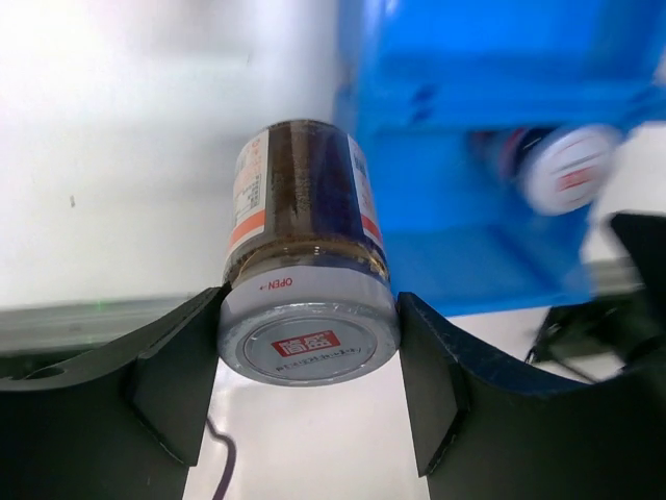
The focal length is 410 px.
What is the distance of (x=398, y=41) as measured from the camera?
0.993 ft

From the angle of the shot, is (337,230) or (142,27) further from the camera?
(142,27)

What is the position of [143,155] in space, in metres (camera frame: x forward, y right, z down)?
(0.312, -0.140, -0.075)

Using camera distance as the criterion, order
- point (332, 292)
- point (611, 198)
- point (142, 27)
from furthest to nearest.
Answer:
point (611, 198) > point (142, 27) > point (332, 292)

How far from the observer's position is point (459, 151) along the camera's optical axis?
361 millimetres

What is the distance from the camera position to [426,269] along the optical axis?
353 millimetres

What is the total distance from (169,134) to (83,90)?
0.06 m

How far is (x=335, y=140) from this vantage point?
0.17m

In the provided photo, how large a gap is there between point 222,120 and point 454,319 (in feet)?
1.07

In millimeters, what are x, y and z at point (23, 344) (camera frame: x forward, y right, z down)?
(379, -283, 85)

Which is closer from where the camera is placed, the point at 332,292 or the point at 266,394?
the point at 332,292

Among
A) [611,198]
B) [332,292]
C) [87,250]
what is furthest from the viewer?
[611,198]

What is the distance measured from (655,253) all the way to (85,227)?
0.39 metres

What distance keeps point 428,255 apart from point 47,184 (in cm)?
31.7

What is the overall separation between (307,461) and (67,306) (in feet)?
1.22

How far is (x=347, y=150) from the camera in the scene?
0.548 ft

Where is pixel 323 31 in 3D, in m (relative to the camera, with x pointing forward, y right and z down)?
(0.292, -0.001, -0.160)

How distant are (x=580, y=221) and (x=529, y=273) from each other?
0.194 ft

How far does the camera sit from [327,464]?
0.57 m

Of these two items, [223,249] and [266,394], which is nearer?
[223,249]

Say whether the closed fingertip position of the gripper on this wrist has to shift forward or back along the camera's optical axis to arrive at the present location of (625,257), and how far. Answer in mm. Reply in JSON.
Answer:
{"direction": "forward", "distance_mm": 73}

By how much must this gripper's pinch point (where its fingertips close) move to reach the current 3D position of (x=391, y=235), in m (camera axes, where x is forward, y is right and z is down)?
(0.243, 0.069, -0.034)

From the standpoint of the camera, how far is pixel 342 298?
116 millimetres

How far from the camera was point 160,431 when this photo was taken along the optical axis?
0.09 m

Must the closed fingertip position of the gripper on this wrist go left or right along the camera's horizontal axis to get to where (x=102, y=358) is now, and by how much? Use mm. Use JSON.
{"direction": "left", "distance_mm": 41}

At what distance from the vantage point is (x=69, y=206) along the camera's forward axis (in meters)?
0.32

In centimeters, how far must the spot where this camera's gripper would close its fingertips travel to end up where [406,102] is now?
13.0
